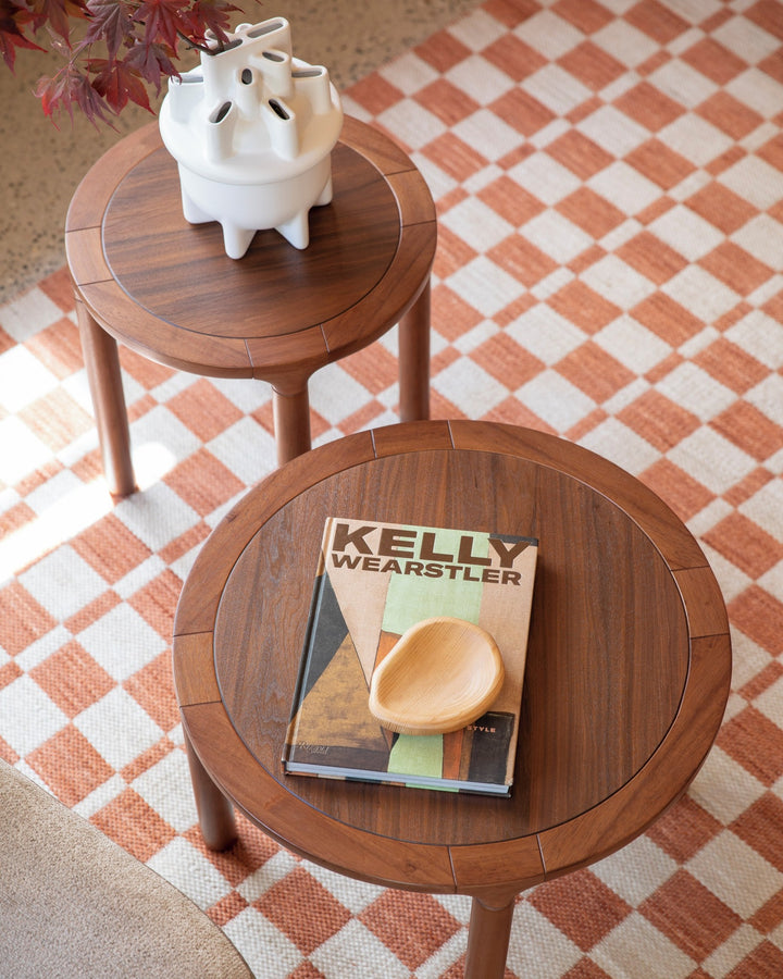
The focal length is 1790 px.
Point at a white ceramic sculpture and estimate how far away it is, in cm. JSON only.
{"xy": [252, 137], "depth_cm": 217.5}
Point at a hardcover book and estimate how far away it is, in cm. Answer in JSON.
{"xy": [372, 626], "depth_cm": 199.5}
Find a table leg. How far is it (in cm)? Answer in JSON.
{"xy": [107, 401], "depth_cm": 252.7}
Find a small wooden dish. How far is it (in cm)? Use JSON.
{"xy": [436, 678], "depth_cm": 194.1}
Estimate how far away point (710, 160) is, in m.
3.178
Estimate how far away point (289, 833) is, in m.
1.866
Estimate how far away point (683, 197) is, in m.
3.118
